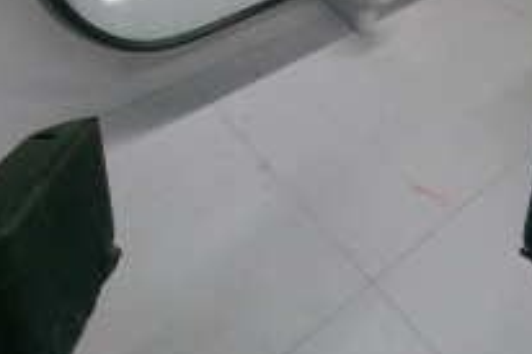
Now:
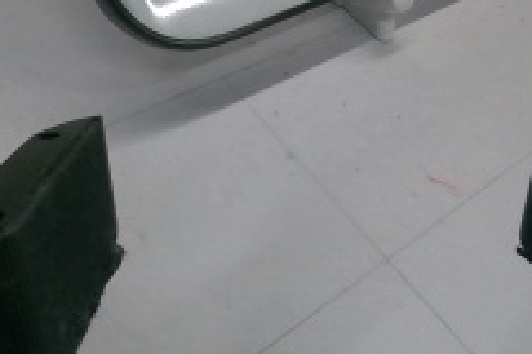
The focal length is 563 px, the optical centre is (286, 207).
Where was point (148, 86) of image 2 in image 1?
[104, 90]
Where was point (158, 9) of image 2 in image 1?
[109, 3]
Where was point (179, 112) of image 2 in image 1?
[139, 119]
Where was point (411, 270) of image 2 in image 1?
[399, 292]
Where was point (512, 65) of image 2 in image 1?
[501, 59]
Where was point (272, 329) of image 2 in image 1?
out of view
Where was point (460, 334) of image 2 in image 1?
out of view
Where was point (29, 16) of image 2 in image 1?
out of view
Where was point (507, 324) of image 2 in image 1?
[502, 349]
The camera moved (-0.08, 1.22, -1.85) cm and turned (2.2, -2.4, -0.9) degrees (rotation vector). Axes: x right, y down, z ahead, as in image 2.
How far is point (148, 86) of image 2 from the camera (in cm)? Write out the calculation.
Same point in image 1: (104, 90)
Lens distortion: small
With the camera's turn undone = (104, 90) rotated by (-2.2, 2.4, 0.9) degrees = (133, 111)
Parallax in y = 111 - 86 = 25 px
Pixels from centre = 111 - 207 = -96 px
Depth = (focal length * move down - pixels from centre * move ahead) / parallax = (563 * 1.22 - (-96) * (-1.85)) / 25 = (686.86 - 177.6) / 25 = 509.26 / 25 = 20.4 cm
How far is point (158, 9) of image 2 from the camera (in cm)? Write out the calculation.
Same point in image 1: (109, 3)
Lens distortion: small
With the camera's turn undone = (109, 3) rotated by (-2.2, 2.4, 0.9) degrees = (140, 27)
Parallax in x = 140 - 158 = -18 px
Pixels from centre = 140 - 286 = -146 px
Depth = (focal length * move right - pixels from centre * move ahead) / parallax = (563 * (-0.08) - (-146) * (-1.85)) / (-18) = (-45.04 - 270.1) / (-18) = -315.14 / (-18) = 17.5 cm
